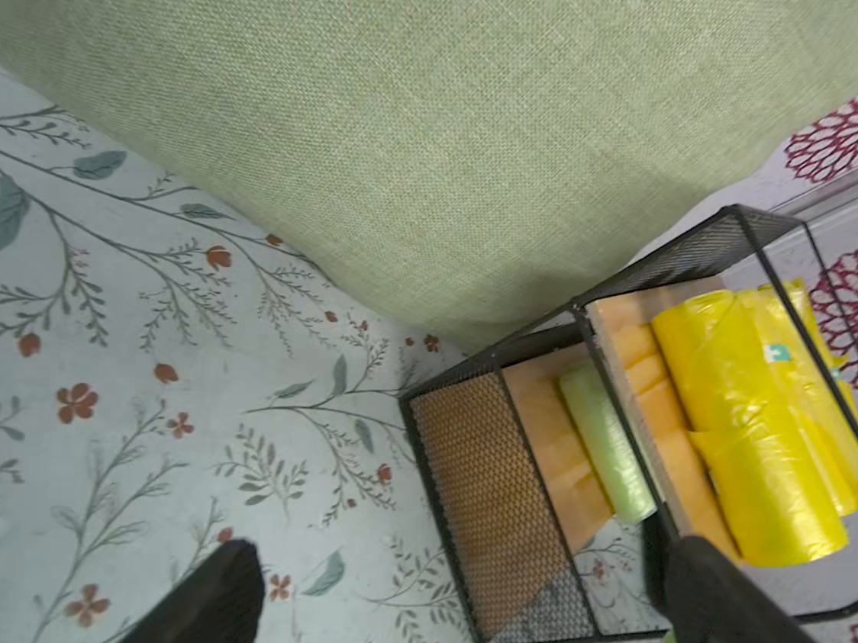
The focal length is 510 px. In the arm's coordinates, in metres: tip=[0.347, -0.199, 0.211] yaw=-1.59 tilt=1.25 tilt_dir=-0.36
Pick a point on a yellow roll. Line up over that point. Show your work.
Yellow roll: at (775, 499)
Going straight down, the gripper lands at: (125, 629)
Gap right in the image ≈ 0.220 m
Gap up in the image ≈ 0.051 m
Image right, in the arm's axes = (cos(yaw), sin(yaw)) = (cos(-1.59), sin(-1.59)) = (-0.019, -1.000)
Image up, in the arm's axes = (-sin(yaw), cos(yaw)) = (1.000, -0.019)
Move = gap right × image right + gap up × image up = 0.220 × (-0.019, -1.000) + 0.051 × (1.000, -0.019) = (0.047, -0.221) m
Goal = tip + move = (0.347, -0.199) + (0.047, -0.221) = (0.394, -0.420) m
Distance to move = √(0.047² + (-0.221)²) = 0.226 m
Lined up before moving (within 0.02 m)? 0.226 ≥ 0.02, so no
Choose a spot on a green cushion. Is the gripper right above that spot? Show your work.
Green cushion: at (460, 39)
Going straight down, the gripper lands at: (125, 629)
Gap right in the image ≈ 0.001 m
Gap up in the image ≈ 0.184 m
Image right, in the arm's axes = (cos(yaw), sin(yaw)) = (cos(-1.59), sin(-1.59)) = (-0.019, -1.000)
Image up, in the arm's axes = (-sin(yaw), cos(yaw)) = (1.000, -0.019)
Move = gap right × image right + gap up × image up = 0.001 × (-0.019, -1.000) + 0.184 × (1.000, -0.019) = (0.184, -0.004) m
Goal = tip + move = (0.347, -0.199) + (0.184, -0.004) = (0.531, -0.203) m
Distance to move = √(0.184² + (-0.004)²) = 0.184 m
Lined up (within 0.02 m)? 0.184 ≥ 0.02, so no
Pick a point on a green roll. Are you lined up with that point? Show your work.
Green roll: at (592, 410)
Going straight down, the gripper lands at: (125, 629)
Gap right in the image ≈ 0.309 m
Gap up in the image ≈ 0.167 m
Image right, in the arm's axes = (cos(yaw), sin(yaw)) = (cos(-1.59), sin(-1.59)) = (-0.019, -1.000)
Image up, in the arm's axes = (-sin(yaw), cos(yaw)) = (1.000, -0.019)
Move = gap right × image right + gap up × image up = 0.309 × (-0.019, -1.000) + 0.167 × (1.000, -0.019) = (0.161, -0.312) m
Goal = tip + move = (0.347, -0.199) + (0.161, -0.312) = (0.508, -0.511) m
Distance to move = √(0.161² + (-0.312)²) = 0.351 m
Lined up (within 0.02 m)? 0.351 ≥ 0.02, so no
